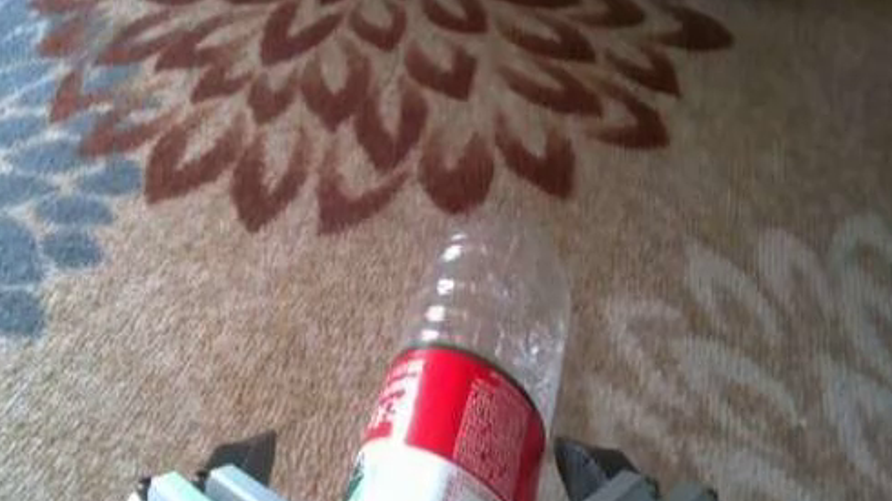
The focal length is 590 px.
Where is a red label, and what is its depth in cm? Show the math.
Pixel: (448, 403)
Endpoints: (452, 461), (496, 369)
Size in pixels = sqrt((496 - 452)^2 + (461 - 369)^2) = 102 px
Actual size ≈ 3.2 cm
Depth = focal length * actual size / size in pixels = 590 * 3.2 / 102 = 18.5 cm
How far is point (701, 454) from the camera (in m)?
0.253
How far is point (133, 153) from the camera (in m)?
0.371
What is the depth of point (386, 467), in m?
0.186
